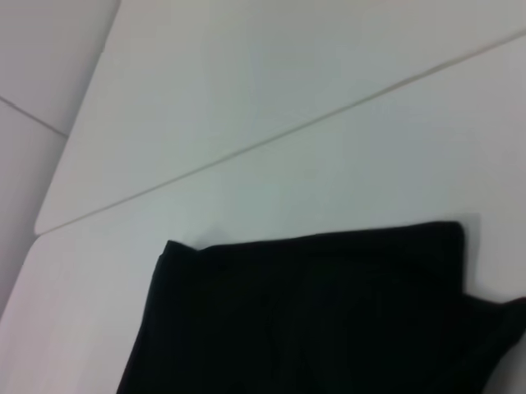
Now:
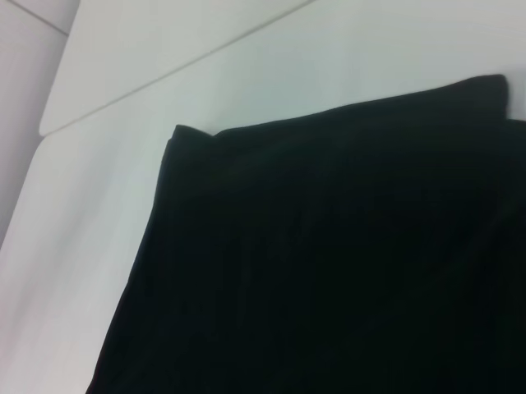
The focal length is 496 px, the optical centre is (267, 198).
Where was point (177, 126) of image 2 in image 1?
[169, 242]
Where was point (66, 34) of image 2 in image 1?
[65, 136]
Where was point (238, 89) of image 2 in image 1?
[225, 208]
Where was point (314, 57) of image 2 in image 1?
[293, 185]
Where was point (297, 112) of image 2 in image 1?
[278, 236]
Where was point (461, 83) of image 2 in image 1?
[421, 225]
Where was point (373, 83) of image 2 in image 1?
[345, 216]
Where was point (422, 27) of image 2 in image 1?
[386, 168]
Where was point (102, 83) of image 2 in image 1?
[97, 187]
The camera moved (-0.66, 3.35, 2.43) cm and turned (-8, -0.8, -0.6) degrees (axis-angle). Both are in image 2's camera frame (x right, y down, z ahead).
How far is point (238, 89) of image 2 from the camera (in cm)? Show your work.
In image 1: (225, 208)
Lens distortion: small
Corrected for the turn = (225, 208) rotated by (8, 0.8, 0.6) degrees = (232, 138)
Shift in y = 138 − 89 = 49 px
Pixels from centre = 138 − 198 = -60 px
Depth = (focal length × move down − pixels from centre × move ahead) / shift = (496 × 3.35 − (-60) × 2.43) / 49 = (1661.6 − (-145.8)) / 49 = 1807.4 / 49 = 36.9 cm
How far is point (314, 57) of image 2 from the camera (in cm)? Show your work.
In image 1: (293, 185)
Lens distortion: small
Corrected for the turn = (293, 185) rotated by (8, 0.8, 0.6) degrees = (301, 115)
Shift in y = 115 − 57 = 58 px
Pixels from centre = 115 − 198 = -83 px
Depth = (focal length × move down − pixels from centre × move ahead) / shift = (496 × 3.35 − (-83) × 2.43) / 58 = (1661.6 − (-201.69)) / 58 = 1863.29 / 58 = 32.1 cm
